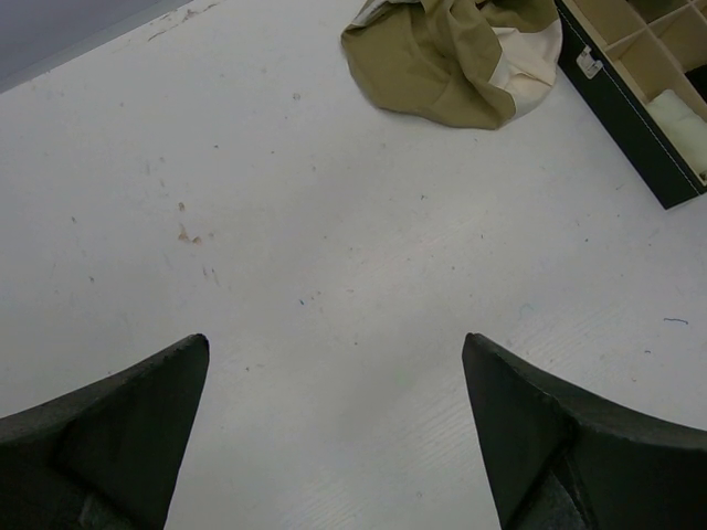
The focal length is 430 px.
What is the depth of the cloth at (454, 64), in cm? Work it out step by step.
Actual size ~ 21.9 cm
Edges: (349, 64), (556, 64)
Size in the image = 556 - 349 = 207 px
Distance from the camera = focal length * actual size / size in the image = 430 * 21.9 / 207 = 45.5 cm
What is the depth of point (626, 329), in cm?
41.7
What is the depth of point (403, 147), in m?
0.442
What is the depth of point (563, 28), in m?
0.440
